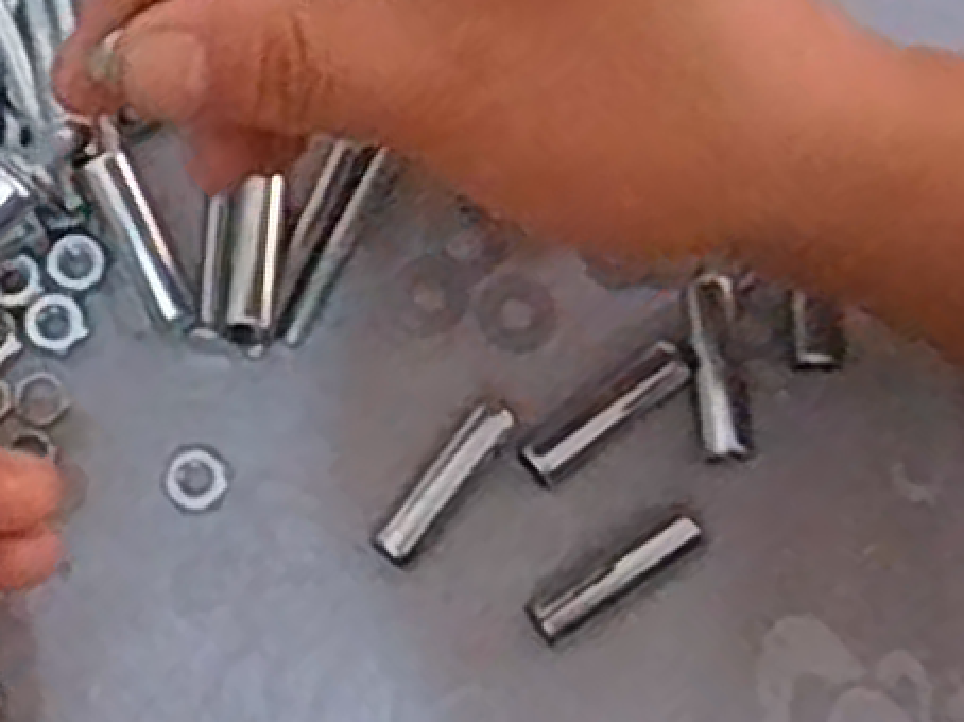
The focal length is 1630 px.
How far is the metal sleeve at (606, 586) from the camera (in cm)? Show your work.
Edges: (537, 629), (700, 522)
True size ≈ 4.1 cm
Size in the image = √((700 - 537)² + (629 - 522)²) = 195 px
Distance = focal length × true size / size in the image = 1630 × 4.1 / 195 = 34.3 cm
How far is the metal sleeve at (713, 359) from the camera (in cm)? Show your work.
Edges: (705, 272), (727, 462)
True size ≈ 4.1 cm
Size in the image = √((727 - 705)² + (462 - 272)²) = 191 px
Distance = focal length × true size / size in the image = 1630 × 4.1 / 191 = 35.0 cm
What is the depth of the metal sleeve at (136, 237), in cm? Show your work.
Edges: (97, 154), (188, 326)
True size ≈ 4.2 cm
Size in the image = √((188 - 97)² + (326 - 154)²) = 195 px
Distance = focal length × true size / size in the image = 1630 × 4.2 / 195 = 35.1 cm
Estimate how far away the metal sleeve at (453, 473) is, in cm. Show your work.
Edges: (504, 403), (384, 557)
True size ≈ 4.1 cm
Size in the image = √((504 - 384)² + (557 - 403)²) = 195 px
Distance = focal length × true size / size in the image = 1630 × 4.1 / 195 = 34.3 cm
